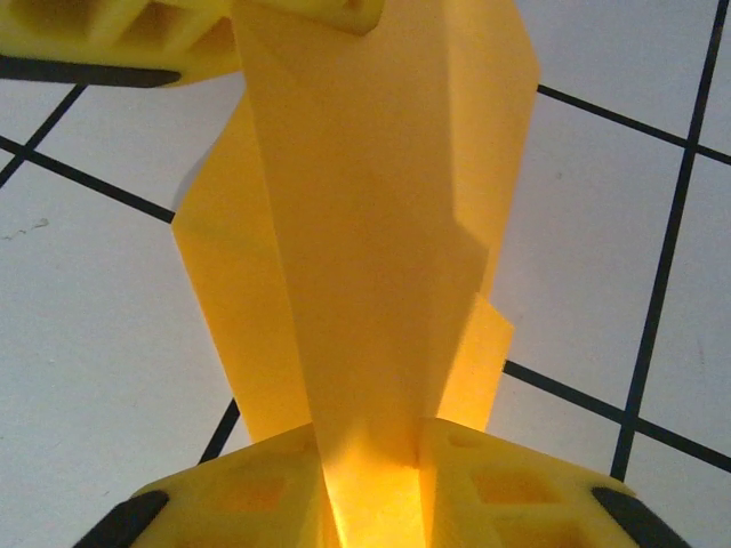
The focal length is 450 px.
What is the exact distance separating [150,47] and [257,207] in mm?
77

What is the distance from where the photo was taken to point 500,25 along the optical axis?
16.3cm

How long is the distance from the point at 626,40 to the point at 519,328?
4.96 inches

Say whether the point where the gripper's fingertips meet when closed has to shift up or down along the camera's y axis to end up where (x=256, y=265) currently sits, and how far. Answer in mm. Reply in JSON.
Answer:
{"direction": "up", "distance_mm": 38}

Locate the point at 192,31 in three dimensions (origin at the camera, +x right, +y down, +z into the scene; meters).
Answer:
(-0.023, -0.033, 0.060)

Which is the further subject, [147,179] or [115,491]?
[147,179]

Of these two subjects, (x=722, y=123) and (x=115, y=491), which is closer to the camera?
(x=115, y=491)

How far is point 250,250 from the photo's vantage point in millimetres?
132

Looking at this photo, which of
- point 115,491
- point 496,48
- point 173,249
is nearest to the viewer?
point 115,491

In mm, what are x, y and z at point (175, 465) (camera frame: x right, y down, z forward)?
(-48, 48, 114)

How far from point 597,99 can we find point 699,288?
7.4cm

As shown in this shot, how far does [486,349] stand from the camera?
0.125 m

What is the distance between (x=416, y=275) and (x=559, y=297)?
0.050 meters

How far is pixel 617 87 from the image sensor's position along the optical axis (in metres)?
0.163

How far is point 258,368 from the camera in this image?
0.401 ft

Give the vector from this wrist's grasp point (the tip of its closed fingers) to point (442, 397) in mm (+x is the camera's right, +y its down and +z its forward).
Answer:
(18, -4, 21)

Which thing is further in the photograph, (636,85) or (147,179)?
(636,85)

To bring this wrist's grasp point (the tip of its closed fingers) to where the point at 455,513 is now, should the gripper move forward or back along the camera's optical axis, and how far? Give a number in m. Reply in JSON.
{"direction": "back", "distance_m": 0.035}

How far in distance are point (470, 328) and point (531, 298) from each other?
0.025m

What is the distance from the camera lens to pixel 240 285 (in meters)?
0.129

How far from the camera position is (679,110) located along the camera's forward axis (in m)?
0.161

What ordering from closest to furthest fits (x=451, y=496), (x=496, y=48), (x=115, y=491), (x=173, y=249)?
1. (x=451, y=496)
2. (x=115, y=491)
3. (x=173, y=249)
4. (x=496, y=48)

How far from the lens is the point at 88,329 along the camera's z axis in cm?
12.5

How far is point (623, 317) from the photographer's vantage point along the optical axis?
133 millimetres

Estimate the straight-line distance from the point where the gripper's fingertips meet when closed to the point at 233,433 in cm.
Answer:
4.5

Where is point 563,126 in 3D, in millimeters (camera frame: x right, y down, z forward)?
(69, -53, 156)
